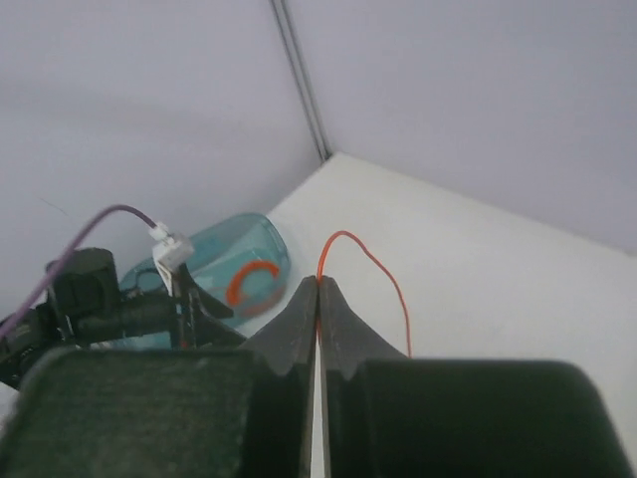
Distance to the spot at (520, 111) exceeds distance to the spot at (106, 291) by how much? Use centimetres. Depth difference is 17.3 centimeters.
Please report the distance between the lens and the spot at (146, 111). Use centimetres. Maybe 73.8 centimeters.
From this vantage point, how far off is the spot at (376, 182)? Use centimetres. The spot at (376, 182) sits about 96.0 centimeters away.
Where along the depth axis is the spot at (225, 452), counting from the camera? Use centimetres. I'd say 2.9 centimeters.
Please report the distance between the lens and the spot at (167, 423). Use centimetres. Approximately 3.0 centimeters.
